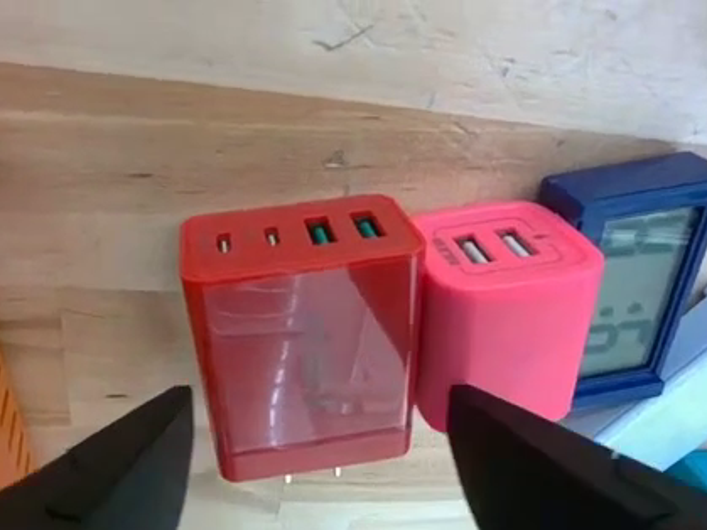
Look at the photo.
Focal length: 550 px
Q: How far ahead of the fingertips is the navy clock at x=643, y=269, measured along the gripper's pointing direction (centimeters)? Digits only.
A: 2.0
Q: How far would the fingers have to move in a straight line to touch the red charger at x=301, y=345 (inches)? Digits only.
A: 0.6
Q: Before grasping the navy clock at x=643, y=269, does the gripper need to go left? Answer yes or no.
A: no
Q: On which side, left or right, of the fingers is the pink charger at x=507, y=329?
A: right
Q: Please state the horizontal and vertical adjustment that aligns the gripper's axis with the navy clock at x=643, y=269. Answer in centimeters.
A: right by 7.2, up by 2.2
